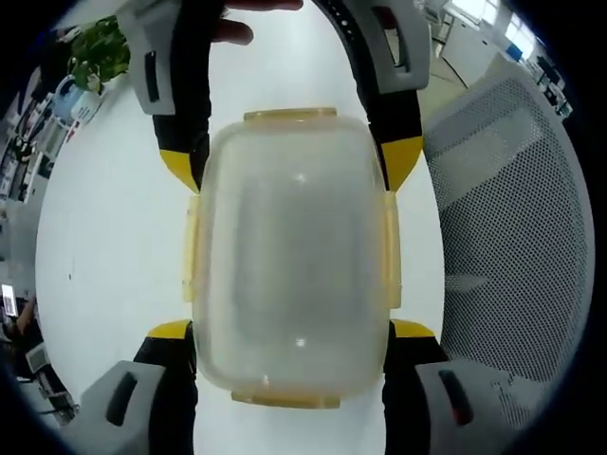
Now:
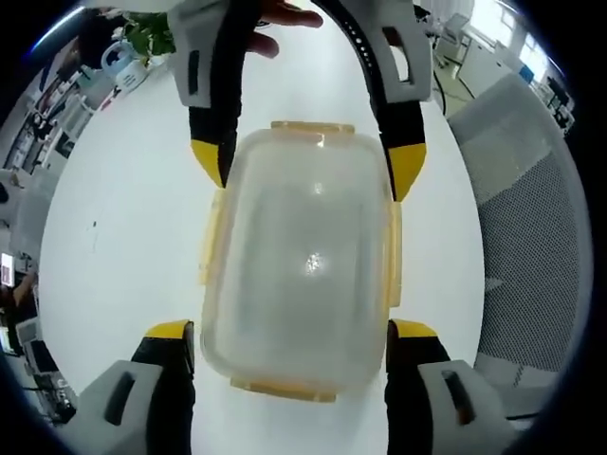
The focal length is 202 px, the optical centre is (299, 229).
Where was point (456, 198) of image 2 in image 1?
[411, 255]
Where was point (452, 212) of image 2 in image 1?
[401, 277]
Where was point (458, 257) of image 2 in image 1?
hidden
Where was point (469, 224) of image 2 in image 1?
[425, 287]
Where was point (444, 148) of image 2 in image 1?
hidden
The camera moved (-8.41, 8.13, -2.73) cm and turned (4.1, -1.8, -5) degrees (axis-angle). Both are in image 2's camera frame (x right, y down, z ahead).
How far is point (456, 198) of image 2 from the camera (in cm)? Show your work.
Same point in image 1: (411, 255)
Lens distortion: too large to triangulate
Estimated depth: about 18.5 cm
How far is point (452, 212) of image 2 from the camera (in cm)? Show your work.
Same point in image 1: (401, 277)
Lens distortion: too large to triangulate
Estimated depth: about 18.1 cm
